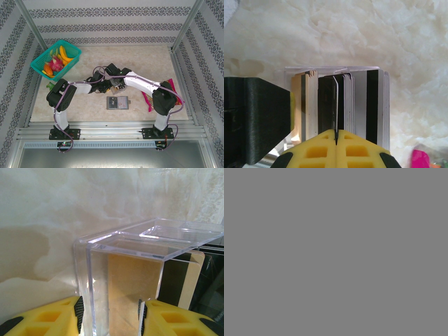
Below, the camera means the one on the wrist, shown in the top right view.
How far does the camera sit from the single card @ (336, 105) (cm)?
~13 centimeters

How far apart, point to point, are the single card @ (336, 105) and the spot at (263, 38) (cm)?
~14 centimeters

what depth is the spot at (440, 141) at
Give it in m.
~0.25 meters

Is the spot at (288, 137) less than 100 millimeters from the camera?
nope

